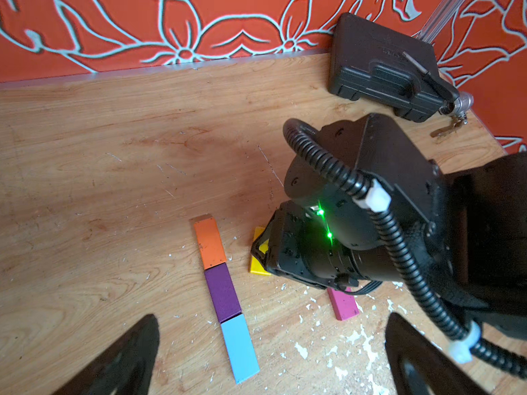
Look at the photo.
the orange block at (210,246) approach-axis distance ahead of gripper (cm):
17.8
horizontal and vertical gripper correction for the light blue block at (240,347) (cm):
left: 3.7, down: 17.7
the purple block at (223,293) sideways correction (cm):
left: 6.1
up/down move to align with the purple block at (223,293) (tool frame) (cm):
down: 14.0
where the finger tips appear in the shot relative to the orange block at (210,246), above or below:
below
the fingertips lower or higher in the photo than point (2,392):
higher
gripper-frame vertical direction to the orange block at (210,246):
down
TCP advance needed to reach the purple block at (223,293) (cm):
13.8
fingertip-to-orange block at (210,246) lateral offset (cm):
left: 8.2
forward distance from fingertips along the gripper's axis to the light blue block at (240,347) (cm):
9.8
